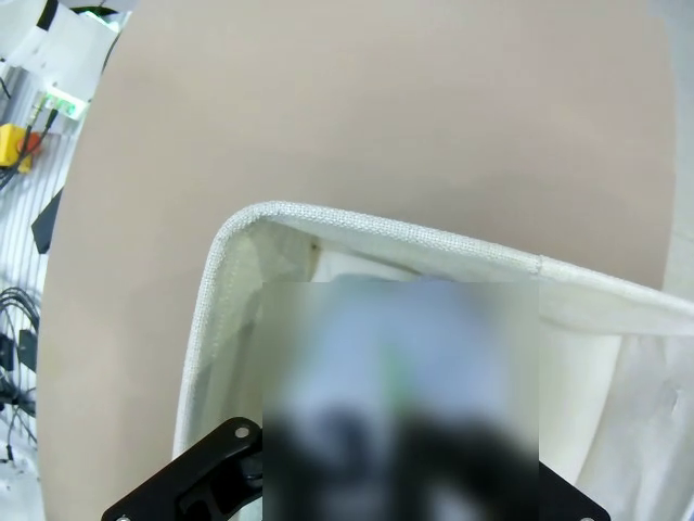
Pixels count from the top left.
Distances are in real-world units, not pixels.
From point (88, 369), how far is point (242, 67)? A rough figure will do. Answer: Approximately 34cm.
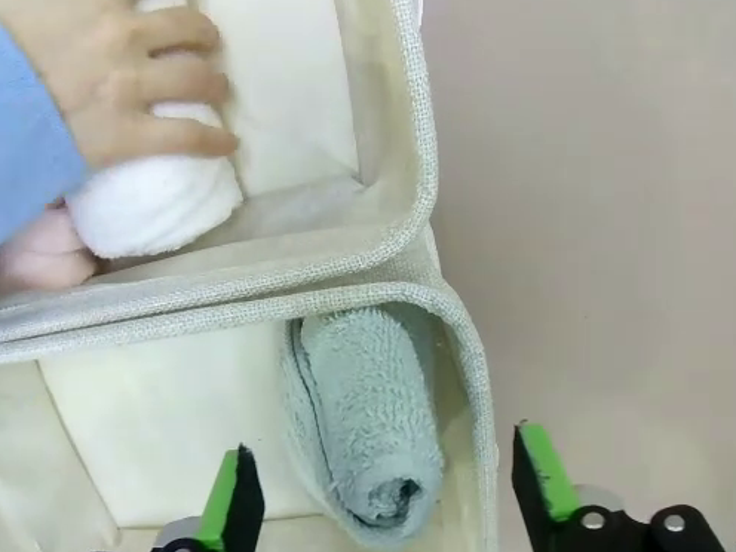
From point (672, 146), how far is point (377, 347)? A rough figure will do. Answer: Approximately 24cm.
